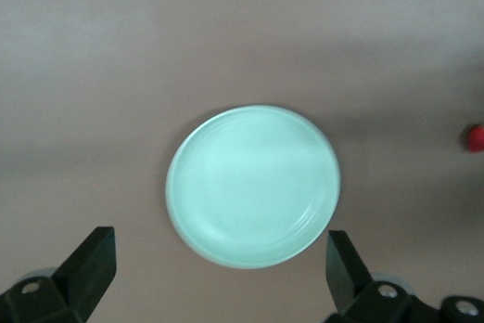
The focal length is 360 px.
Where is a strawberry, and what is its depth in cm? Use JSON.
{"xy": [482, 138], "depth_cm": 43.2}
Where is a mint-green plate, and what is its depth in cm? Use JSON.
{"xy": [252, 185], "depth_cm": 43.7}
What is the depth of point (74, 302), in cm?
11.6
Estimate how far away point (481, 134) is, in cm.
43.3
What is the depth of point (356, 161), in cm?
44.6
